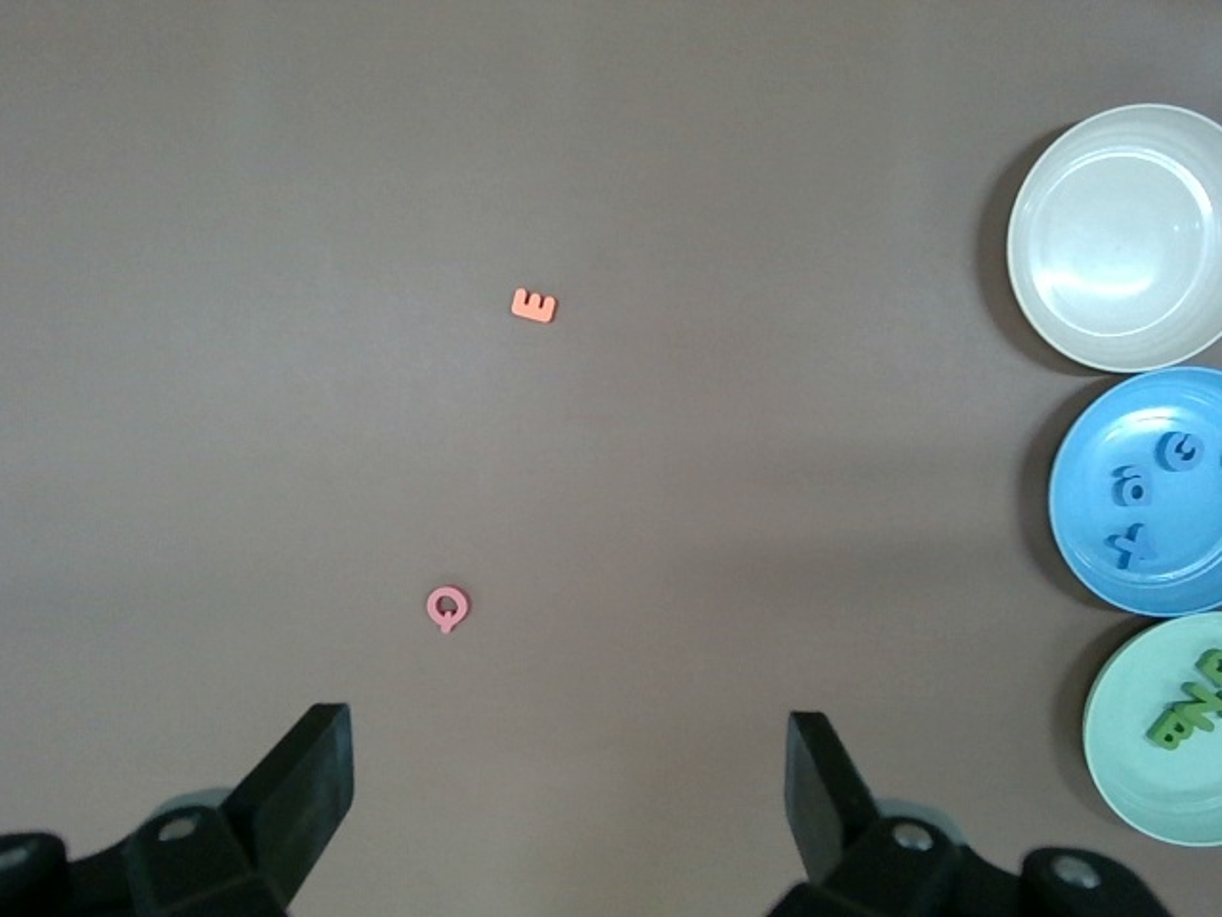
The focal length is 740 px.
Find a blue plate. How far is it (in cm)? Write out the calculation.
Location: (1135, 491)
Edges: (1136, 377), (1136, 610)
Size in pixels = 610 − 377 = 233 px
Actual size ≈ 18.5 cm
Depth = focal length × actual size / size in pixels = 740 × 18.5 / 233 = 58.8 cm
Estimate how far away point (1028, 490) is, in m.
0.597
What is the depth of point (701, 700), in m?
0.618
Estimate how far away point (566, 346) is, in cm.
59.0
